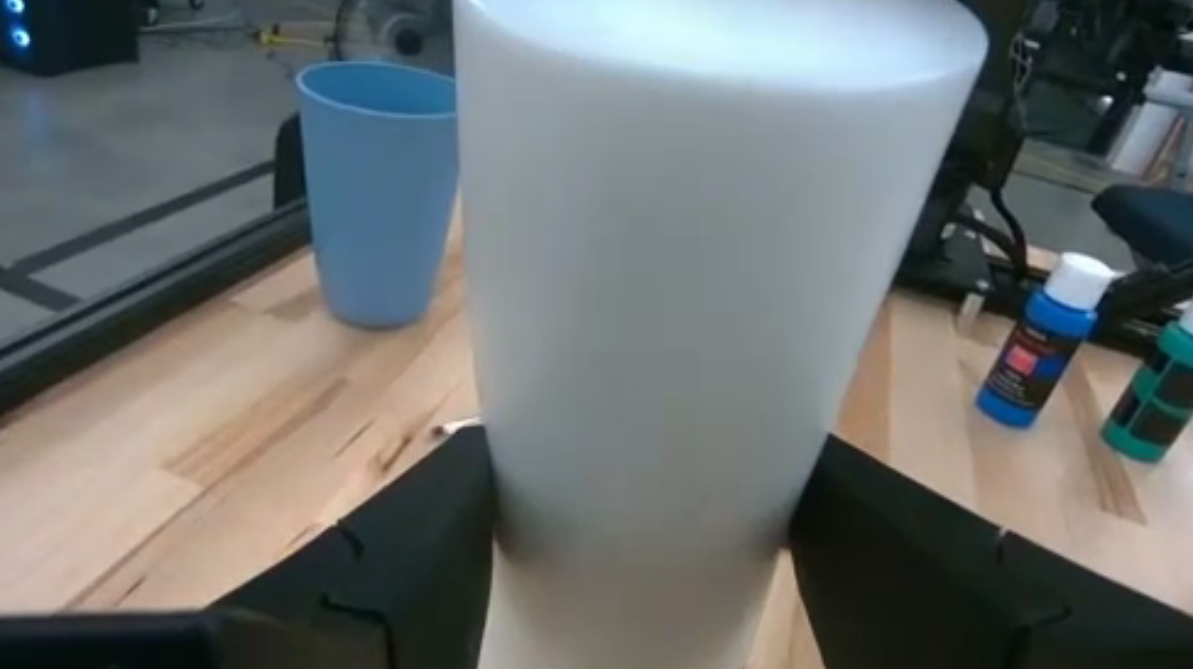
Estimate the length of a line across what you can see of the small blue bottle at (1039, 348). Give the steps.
Physical span ≈ 10.3 cm
Endpoints: (995, 420), (1094, 259)
Span in pixels = √((1094 - 995)² + (420 - 259)²) = 189 px
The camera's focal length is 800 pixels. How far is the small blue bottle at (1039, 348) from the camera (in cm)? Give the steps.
Distance from the camera = focal length × physical span / span in pixels = 800 × 10.3 / 189 = 43.6 cm
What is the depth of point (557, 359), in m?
0.073
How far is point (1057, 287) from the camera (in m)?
0.422
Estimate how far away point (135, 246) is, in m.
2.085
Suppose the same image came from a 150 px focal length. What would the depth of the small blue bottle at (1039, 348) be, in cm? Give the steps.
Distance from the camera = focal length × physical span / span in pixels = 150 × 10.3 / 189 = 8.2 cm
